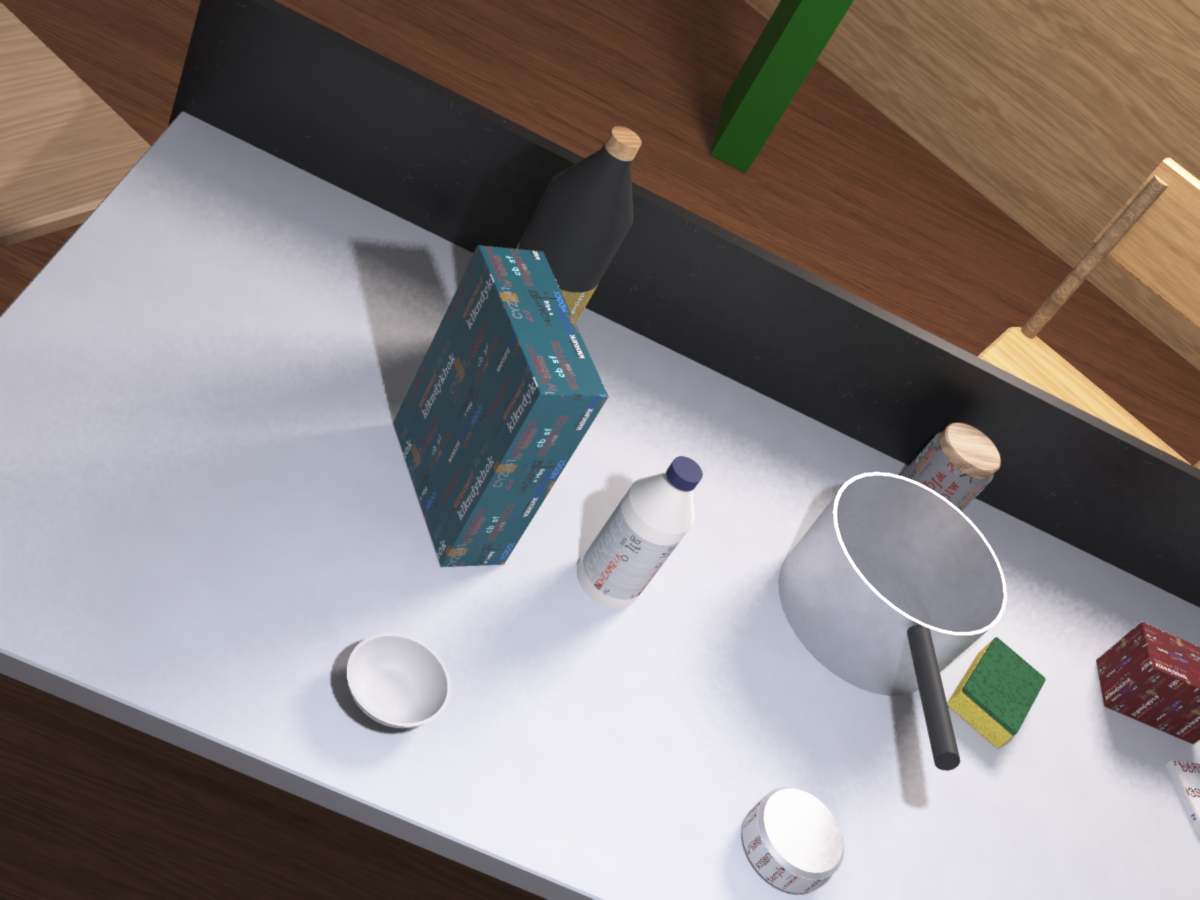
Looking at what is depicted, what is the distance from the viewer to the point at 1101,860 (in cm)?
134.7

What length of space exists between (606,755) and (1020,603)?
621 mm

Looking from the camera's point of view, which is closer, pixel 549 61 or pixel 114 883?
pixel 114 883

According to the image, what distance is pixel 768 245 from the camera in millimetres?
3211

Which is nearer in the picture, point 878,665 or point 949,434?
point 878,665

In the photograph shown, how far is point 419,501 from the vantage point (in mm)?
1276

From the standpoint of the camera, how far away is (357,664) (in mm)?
1112

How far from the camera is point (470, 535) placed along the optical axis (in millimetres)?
1212

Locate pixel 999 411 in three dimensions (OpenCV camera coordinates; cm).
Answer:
(46.1, -4.4, 157.7)

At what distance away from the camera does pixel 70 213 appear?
5.433 feet

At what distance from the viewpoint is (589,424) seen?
1141 mm

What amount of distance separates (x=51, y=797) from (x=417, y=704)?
76.2 centimetres

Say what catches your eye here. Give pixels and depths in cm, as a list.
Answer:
- box (496, 406): 114.7 cm
- bowl (398, 680): 113.3 cm

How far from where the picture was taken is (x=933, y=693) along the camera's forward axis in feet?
3.960

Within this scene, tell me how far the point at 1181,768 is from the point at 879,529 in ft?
1.362

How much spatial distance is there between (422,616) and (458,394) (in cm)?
19.7

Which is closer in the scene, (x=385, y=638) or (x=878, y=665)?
(x=385, y=638)

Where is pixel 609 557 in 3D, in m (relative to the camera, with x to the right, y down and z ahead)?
(0.009, 0.099, 1.256)
